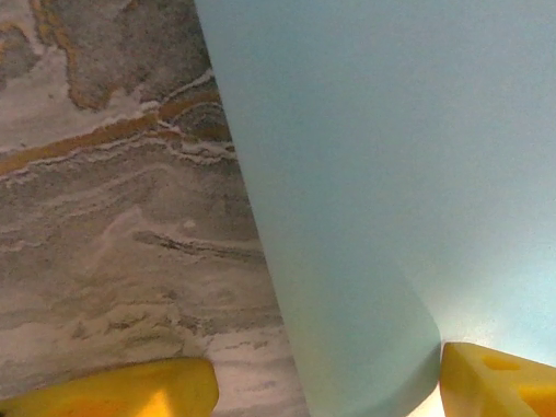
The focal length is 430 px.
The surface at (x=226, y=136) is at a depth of 7.0 centimetres.
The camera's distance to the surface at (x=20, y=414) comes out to 6.7 centimetres.
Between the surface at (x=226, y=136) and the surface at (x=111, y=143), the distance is 1.7 centimetres.
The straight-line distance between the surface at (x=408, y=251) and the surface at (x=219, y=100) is 4.9 centimetres.
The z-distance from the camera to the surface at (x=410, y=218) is 8.4 centimetres.
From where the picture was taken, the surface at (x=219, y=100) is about 6.8 centimetres away.
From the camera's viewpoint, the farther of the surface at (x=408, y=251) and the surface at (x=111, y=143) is the surface at (x=408, y=251).
